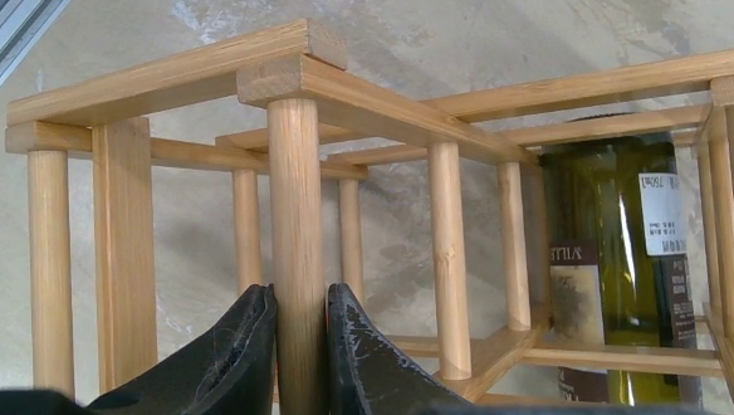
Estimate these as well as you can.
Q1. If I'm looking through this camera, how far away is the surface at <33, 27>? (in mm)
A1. 332 mm or so.

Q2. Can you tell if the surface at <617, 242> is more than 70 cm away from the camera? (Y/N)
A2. N

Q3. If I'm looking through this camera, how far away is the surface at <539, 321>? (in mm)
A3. 329 mm, roughly.

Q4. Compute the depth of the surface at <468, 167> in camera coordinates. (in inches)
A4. I'd estimate 16.0 in.

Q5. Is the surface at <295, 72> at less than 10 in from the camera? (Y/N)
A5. Y

